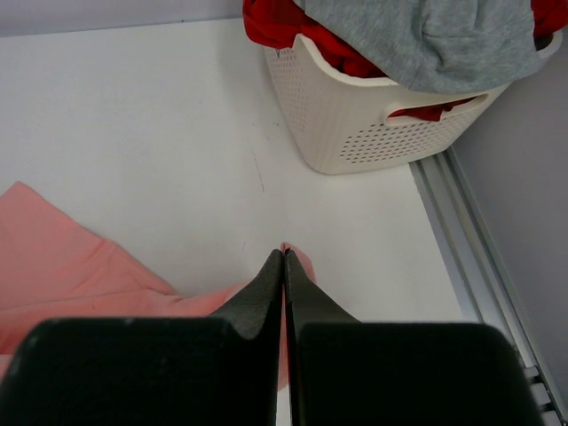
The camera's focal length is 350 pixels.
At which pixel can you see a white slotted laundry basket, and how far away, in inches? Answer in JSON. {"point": [382, 133], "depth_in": 15.4}
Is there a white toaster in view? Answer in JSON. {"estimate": false}
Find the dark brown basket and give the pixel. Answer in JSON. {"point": null}
